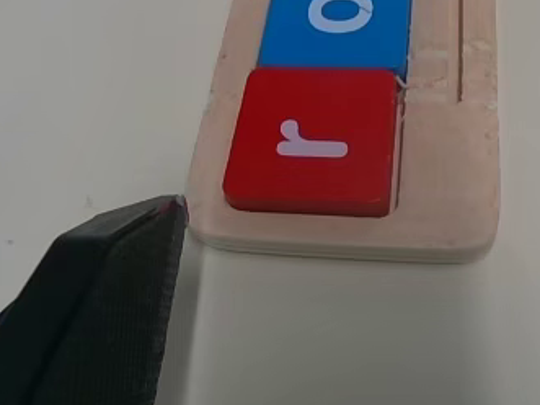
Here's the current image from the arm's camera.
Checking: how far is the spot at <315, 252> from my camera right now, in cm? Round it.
12 cm
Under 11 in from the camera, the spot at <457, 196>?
Yes
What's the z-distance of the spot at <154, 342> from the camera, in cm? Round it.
9 cm
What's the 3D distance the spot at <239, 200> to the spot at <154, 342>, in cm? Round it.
3 cm
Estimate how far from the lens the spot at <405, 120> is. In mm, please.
125 mm
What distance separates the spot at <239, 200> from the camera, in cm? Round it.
12 cm
